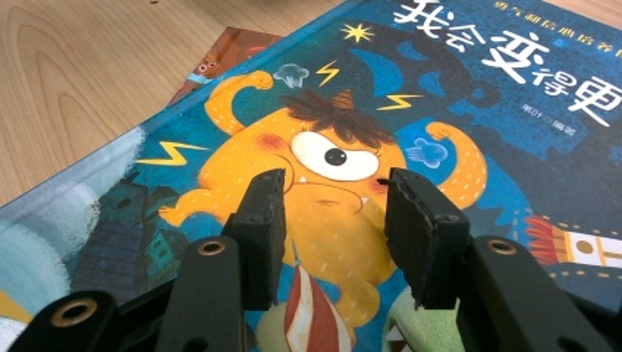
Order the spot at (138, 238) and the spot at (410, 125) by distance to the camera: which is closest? spot at (138, 238)
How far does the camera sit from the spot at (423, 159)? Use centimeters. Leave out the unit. 12.5
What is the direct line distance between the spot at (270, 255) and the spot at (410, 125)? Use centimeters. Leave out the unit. 9.1
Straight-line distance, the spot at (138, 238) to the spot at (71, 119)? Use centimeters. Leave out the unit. 11.5
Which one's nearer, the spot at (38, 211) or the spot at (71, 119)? spot at (38, 211)
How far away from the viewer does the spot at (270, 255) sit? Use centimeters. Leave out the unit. 7.0
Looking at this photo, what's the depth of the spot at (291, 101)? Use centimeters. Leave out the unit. 14.3
